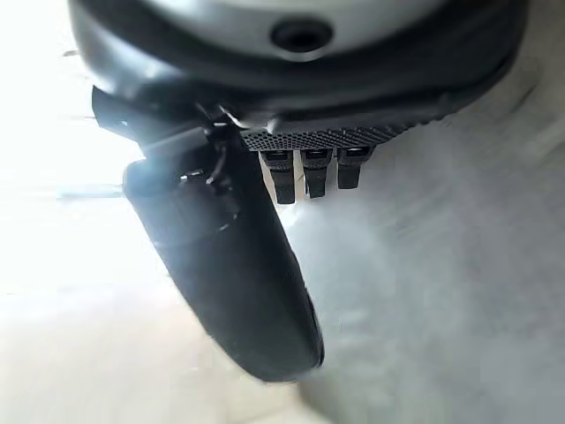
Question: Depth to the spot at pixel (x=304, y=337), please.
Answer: 0.082 m

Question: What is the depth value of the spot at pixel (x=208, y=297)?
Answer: 0.075 m

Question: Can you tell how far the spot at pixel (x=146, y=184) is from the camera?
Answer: 0.064 m

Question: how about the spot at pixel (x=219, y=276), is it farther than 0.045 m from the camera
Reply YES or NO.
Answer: YES

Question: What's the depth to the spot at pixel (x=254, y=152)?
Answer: 0.083 m

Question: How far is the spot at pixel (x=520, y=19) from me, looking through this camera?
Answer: 0.056 m

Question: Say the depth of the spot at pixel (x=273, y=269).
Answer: 0.075 m

